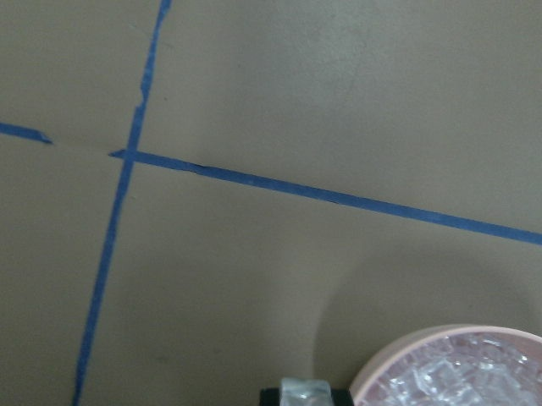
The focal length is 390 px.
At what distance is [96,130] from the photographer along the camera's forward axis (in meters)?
0.36

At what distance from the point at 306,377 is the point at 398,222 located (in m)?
0.16

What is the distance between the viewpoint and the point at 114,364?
1.142ft

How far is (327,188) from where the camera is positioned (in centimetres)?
35.5

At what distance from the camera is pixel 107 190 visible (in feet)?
1.17

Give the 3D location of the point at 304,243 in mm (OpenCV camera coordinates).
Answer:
(29, 37, 352)

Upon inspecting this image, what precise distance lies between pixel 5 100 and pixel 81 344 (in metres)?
0.24

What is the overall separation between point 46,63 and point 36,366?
277mm

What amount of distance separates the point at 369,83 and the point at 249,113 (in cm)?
11.4

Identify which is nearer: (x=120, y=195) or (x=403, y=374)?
(x=403, y=374)

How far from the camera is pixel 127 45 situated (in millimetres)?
365

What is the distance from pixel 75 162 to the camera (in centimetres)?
35.9

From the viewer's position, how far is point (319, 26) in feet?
1.19

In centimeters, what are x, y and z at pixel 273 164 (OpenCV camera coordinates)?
(0.1, -3.4, 35.7)

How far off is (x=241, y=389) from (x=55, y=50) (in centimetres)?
35.5

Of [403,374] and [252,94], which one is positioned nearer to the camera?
[403,374]

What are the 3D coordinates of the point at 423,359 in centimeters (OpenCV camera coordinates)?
(11.5, 12.0, 29.9)

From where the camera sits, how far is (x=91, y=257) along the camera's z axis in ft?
1.16

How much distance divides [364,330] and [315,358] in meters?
0.05

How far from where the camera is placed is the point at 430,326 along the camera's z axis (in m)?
0.35

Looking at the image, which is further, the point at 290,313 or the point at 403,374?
the point at 290,313
